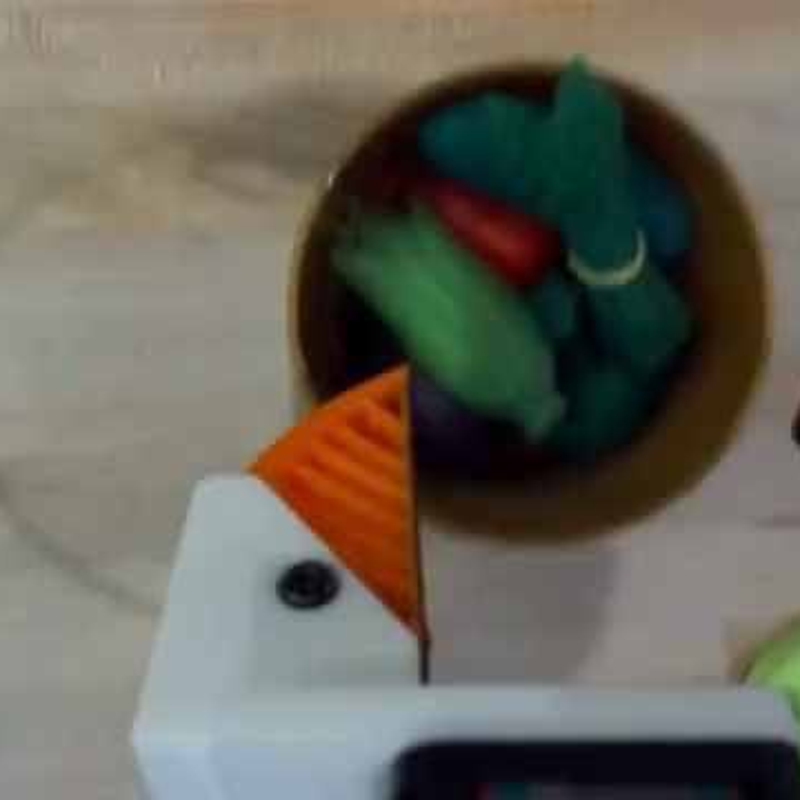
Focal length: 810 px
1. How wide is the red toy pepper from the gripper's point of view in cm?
Around 1.7 cm across.
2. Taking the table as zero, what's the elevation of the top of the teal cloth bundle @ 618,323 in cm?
It reaches 9.7 cm.
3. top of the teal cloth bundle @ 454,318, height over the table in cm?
It reaches 9.0 cm.
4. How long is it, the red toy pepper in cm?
Approximately 4.7 cm.
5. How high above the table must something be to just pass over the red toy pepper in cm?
Its top is 7.4 cm up.
